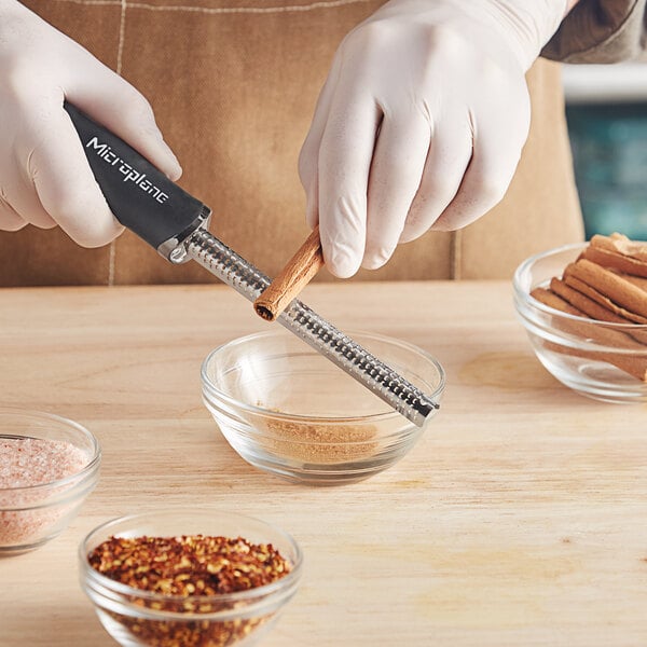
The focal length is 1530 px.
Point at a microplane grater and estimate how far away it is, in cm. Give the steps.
Position in the image: (194, 242)
Opposite edges: (65, 106), (424, 420)
Size in the image = sqrt((424 - 65)^2 + (420 - 106)^2) = 477 px
Actual size: about 20.1 cm
Distance = focal length * actual size / size in the image = 1530 * 20.1 / 477 = 64.5 cm
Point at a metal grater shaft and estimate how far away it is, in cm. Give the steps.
Position in the image: (312, 329)
Opposite edges: (189, 238), (428, 413)
Size in the image = sqrt((428 - 189)^2 + (413 - 238)^2) = 296 px
Actual size: about 12.5 cm
Distance = focal length * actual size / size in the image = 1530 * 12.5 / 296 = 64.6 cm
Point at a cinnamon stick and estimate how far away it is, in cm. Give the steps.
Position in the image: (291, 278)
Opposite edges: (262, 317), (320, 241)
Size in the image = sqrt((320 - 262)^2 + (317 - 241)^2) = 96 px
Actual size: about 4.0 cm
Distance = focal length * actual size / size in the image = 1530 * 4.0 / 96 = 63.8 cm
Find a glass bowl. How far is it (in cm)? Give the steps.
Position in the image: (312, 405)
Opposite edges: (204, 395), (430, 421)
Size in the image = sqrt((430 - 204)^2 + (421 - 395)^2) = 227 px
Actual size: about 9.7 cm
Distance = focal length * actual size / size in the image = 1530 * 9.7 / 227 = 65.4 cm
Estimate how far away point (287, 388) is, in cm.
70.3
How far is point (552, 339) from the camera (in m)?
0.726
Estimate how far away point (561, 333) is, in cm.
72.2
